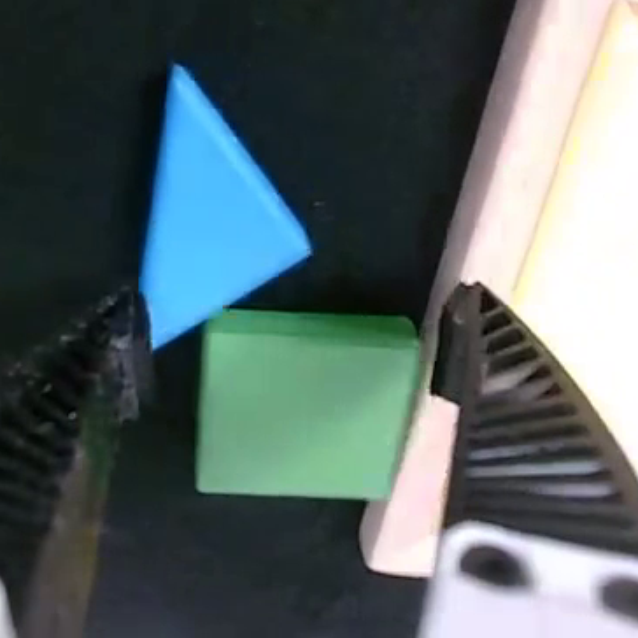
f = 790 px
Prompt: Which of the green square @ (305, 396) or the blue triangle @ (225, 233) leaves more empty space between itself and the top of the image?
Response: the green square

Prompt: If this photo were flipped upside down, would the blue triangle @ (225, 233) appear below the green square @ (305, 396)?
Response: yes

